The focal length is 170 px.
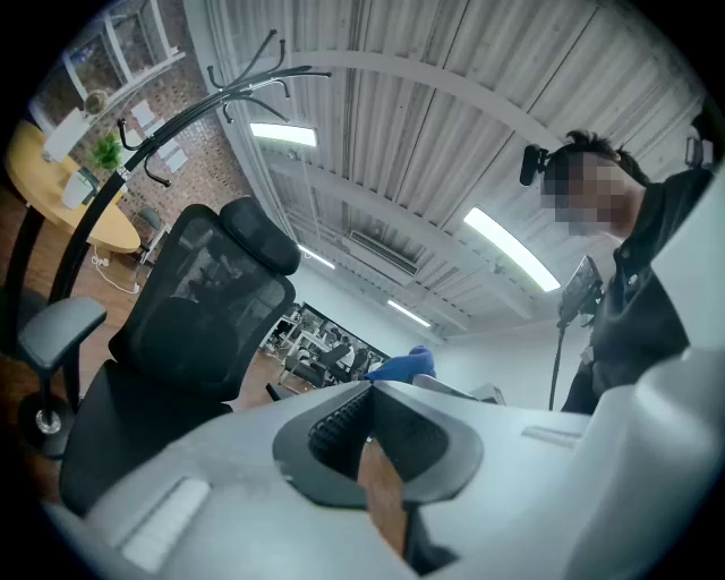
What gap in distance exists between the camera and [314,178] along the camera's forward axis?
2288mm

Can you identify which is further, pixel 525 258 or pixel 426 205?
pixel 426 205

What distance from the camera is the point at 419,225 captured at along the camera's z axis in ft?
7.103

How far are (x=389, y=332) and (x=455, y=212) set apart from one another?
3027mm

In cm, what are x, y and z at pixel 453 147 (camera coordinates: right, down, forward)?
(82.8, -138.2, 123.4)

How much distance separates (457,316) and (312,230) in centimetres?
364.9

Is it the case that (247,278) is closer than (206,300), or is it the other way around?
(206,300)

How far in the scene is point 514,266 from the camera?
1795mm

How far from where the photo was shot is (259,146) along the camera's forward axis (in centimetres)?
194.4

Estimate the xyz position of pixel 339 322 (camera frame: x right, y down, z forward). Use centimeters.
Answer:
(-66.8, 72.7, 410.6)

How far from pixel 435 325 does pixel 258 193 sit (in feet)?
16.077

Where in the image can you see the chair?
(187, 313)

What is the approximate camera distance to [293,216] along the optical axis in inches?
137.18

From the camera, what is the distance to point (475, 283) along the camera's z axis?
2.489 metres

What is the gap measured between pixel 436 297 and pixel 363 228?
2031 millimetres

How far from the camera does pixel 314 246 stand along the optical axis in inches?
164.58

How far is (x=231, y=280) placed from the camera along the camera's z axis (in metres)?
0.471

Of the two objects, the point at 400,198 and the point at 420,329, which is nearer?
the point at 400,198
